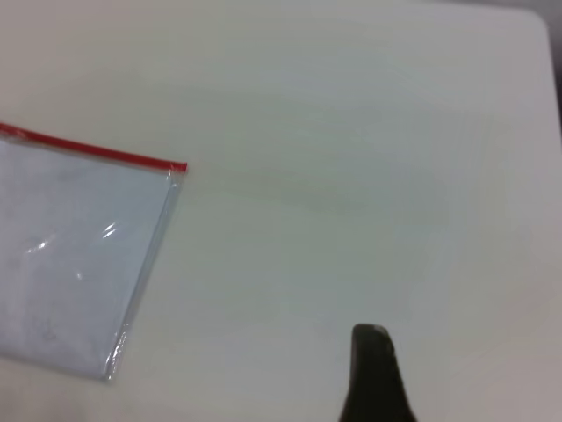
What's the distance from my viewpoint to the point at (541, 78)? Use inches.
approximately 25.4in
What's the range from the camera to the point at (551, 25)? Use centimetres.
approximately 74.4cm
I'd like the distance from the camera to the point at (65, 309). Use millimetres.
approximately 526mm
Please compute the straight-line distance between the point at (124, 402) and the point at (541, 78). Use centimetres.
approximately 58.5cm
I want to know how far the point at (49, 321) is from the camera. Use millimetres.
approximately 521mm
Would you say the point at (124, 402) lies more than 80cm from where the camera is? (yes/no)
no
